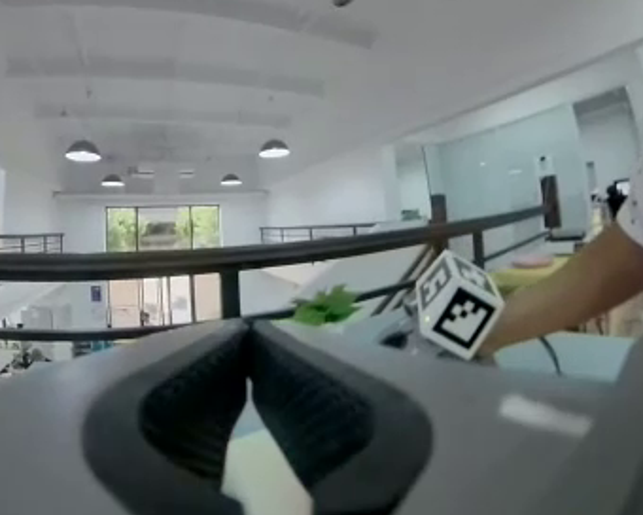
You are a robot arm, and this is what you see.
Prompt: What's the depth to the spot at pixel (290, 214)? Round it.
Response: 667 centimeters or so.

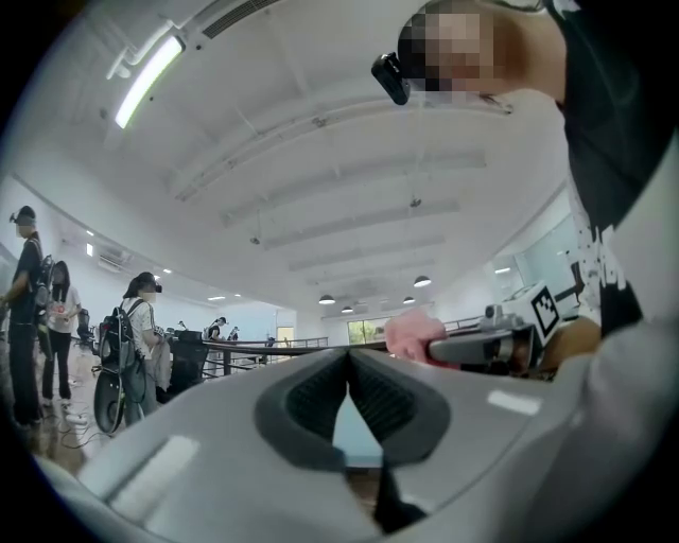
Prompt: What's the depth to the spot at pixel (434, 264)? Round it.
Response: 603 centimeters or so.

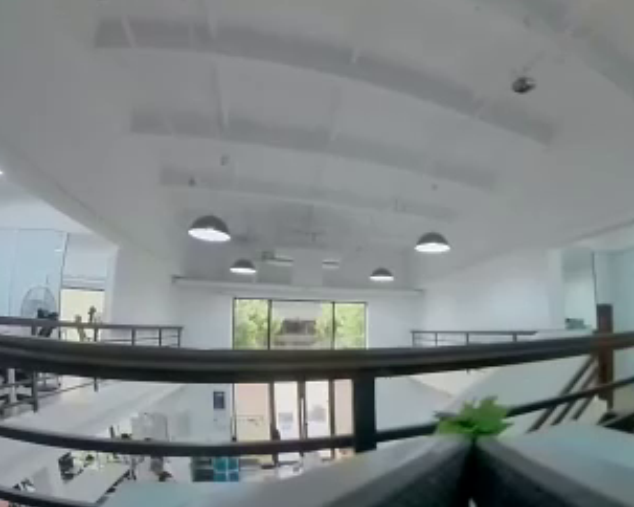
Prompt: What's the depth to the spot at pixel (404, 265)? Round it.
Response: 681 centimeters or so.

